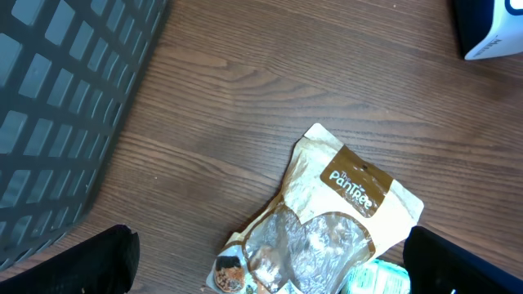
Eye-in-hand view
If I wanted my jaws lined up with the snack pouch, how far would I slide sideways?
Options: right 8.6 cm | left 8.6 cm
right 8.6 cm

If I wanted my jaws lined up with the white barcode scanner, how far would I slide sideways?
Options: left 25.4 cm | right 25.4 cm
right 25.4 cm

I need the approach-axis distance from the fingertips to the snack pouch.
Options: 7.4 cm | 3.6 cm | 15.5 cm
15.5 cm

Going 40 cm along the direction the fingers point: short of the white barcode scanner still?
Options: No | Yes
No

